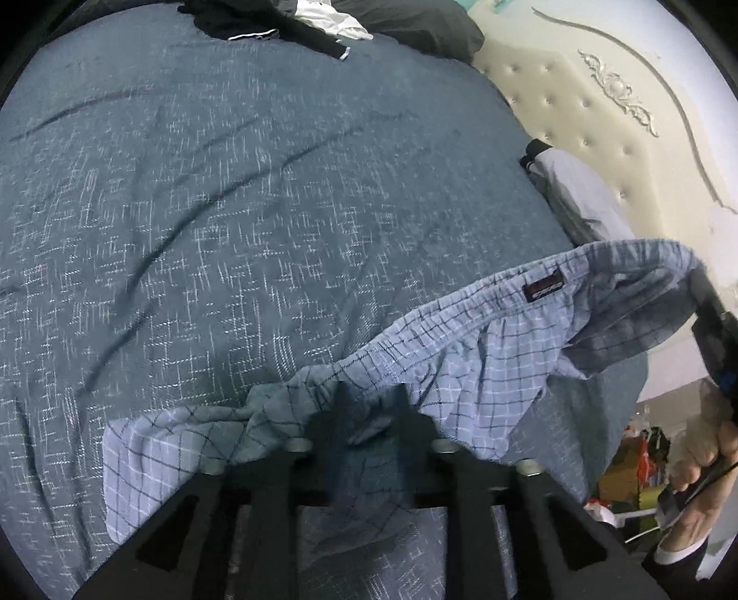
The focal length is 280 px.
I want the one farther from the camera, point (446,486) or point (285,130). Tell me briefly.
Point (285,130).
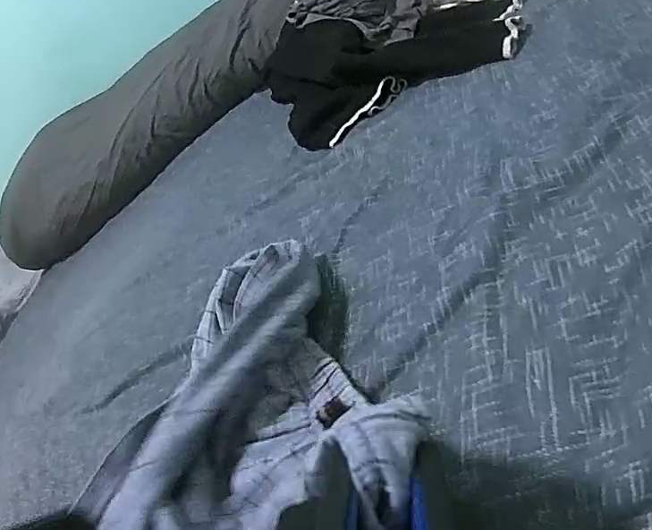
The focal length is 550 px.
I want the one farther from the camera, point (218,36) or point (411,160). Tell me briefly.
Point (218,36).
